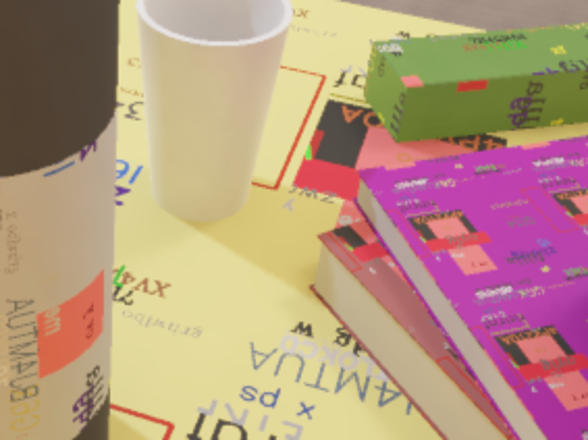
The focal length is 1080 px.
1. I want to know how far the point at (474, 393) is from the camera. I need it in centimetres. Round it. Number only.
39
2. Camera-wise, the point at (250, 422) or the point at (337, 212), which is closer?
point at (250, 422)
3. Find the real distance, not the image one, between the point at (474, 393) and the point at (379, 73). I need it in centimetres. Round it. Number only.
22
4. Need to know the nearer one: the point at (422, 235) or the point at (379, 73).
point at (422, 235)
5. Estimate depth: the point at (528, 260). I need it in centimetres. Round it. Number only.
43
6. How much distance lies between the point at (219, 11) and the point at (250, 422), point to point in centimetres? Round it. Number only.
18
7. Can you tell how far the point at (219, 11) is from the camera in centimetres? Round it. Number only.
48
